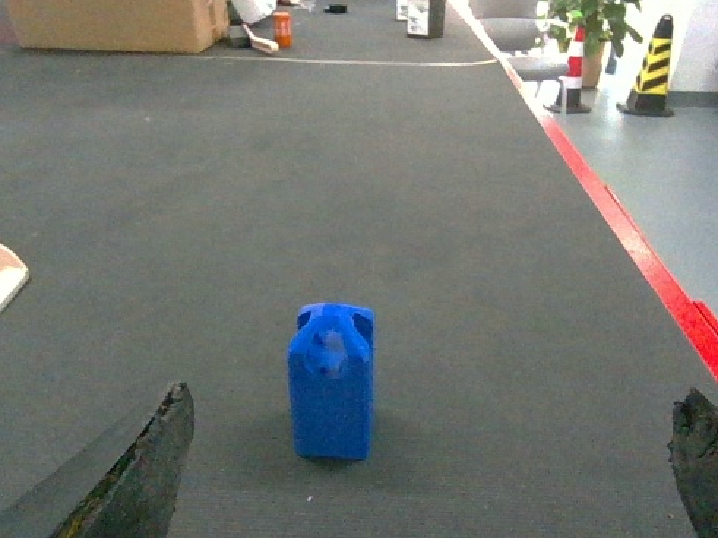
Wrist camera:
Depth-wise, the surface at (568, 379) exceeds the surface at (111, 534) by 34.3 cm.
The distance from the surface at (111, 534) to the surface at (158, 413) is 1.9 cm.
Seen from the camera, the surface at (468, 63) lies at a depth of 137.0 cm.
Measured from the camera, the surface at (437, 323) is 47.9 cm away.
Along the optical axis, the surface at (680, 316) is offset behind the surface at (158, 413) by 40.0 cm.
